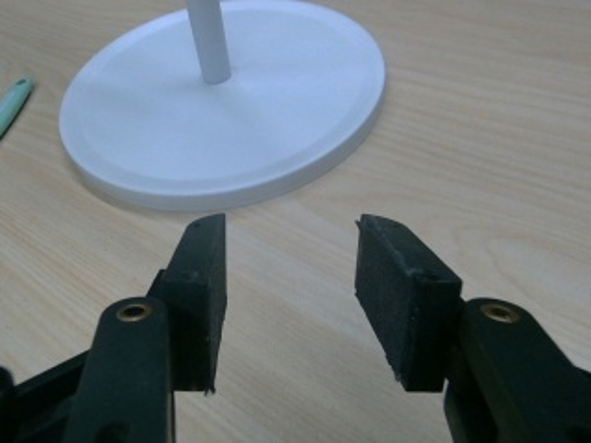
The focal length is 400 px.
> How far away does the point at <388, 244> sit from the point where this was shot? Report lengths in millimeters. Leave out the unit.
84
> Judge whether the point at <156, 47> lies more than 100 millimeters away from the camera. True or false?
true
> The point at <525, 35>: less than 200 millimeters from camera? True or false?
false
